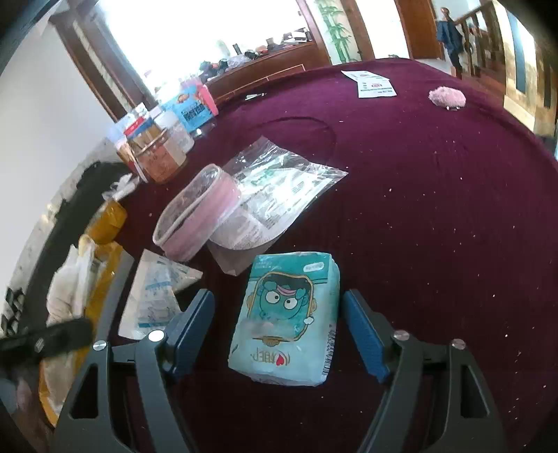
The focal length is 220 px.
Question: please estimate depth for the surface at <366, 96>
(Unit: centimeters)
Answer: 28.7 cm

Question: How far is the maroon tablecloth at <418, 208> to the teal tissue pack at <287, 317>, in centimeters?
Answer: 12.1 cm

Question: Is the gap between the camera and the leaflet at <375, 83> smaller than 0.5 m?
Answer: Yes

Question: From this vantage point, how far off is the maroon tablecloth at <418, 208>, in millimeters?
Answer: 135 mm

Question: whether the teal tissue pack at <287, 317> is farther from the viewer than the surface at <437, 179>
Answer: No

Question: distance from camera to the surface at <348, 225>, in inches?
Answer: 6.0 in

